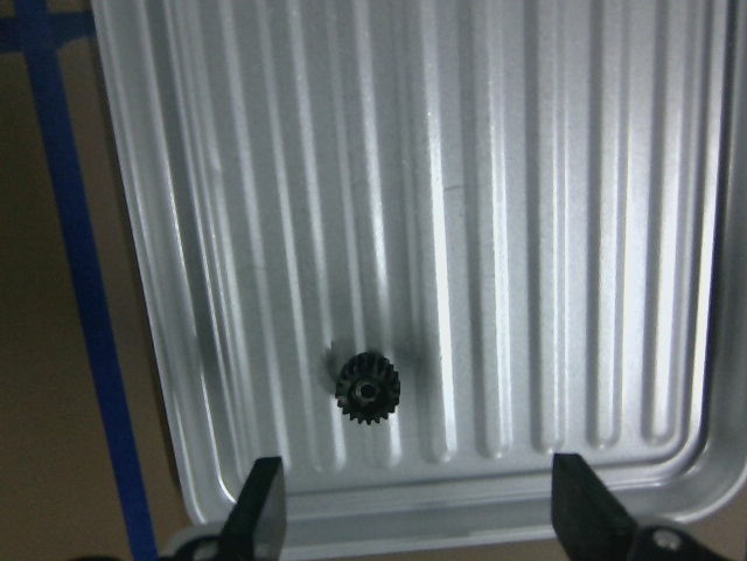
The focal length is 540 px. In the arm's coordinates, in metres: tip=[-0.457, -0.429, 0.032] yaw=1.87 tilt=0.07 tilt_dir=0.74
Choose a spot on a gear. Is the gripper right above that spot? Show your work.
Gear: pixel (367, 392)
Spot straight below the gripper: (405, 423)
Gap right in the image ≈ -0.014 m
Gap up in the image ≈ 0.017 m
Image right, in the arm's axes = (cos(yaw), sin(yaw)) = (cos(1.87), sin(1.87)) = (-0.295, 0.956)
Image up, in the arm's axes = (-sin(yaw), cos(yaw)) = (-0.956, -0.295)
Move = gap right × image right + gap up × image up = -0.014 × (-0.295, 0.956) + 0.017 × (-0.956, -0.295) = (-0.012, -0.018) m
New position = tip + move = (-0.457, -0.429) + (-0.012, -0.018) = (-0.469, -0.447) m
Distance to move = √((-0.012)² + (-0.018)²) = 0.022 m
Lined up (within 0.02 m)? 0.022 ≥ 0.02, so no
